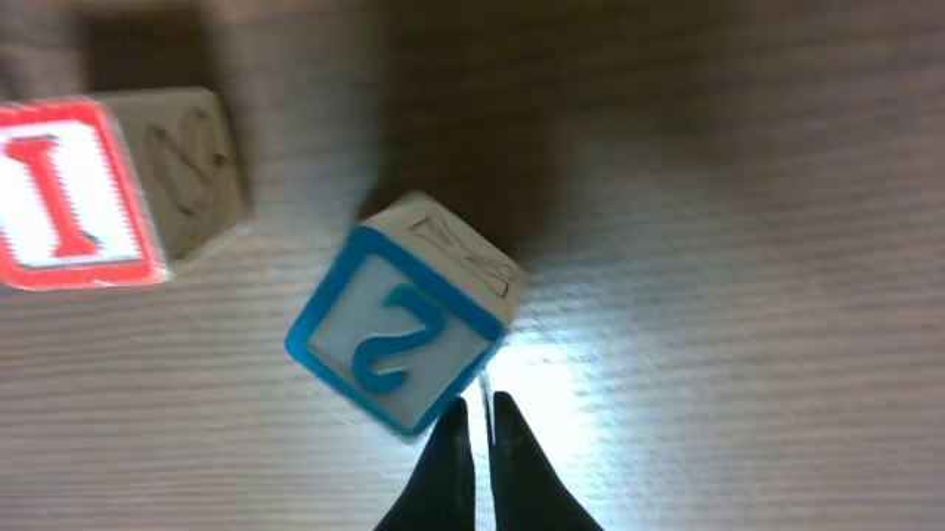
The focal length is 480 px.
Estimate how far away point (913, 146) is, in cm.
9.1
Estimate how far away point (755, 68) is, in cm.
8.9
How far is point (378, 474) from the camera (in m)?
0.131
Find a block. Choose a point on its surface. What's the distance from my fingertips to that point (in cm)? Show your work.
Where the fingertips would meet: at (466, 438), depth ≈ 9.5 cm
Block: at (405, 319), depth ≈ 7.5 cm
Ahead = object depth - fingertip depth = 7.5 - 9.5 = -2.0 cm
Right of the fingertips ≈ -1.0 cm
Down from the fingertips ≈ -2.6 cm
Distance = √(ahead² + right² + down²) = √((-2.0)² + (-1.0)² + (-2.6)²) = 3.4 cm
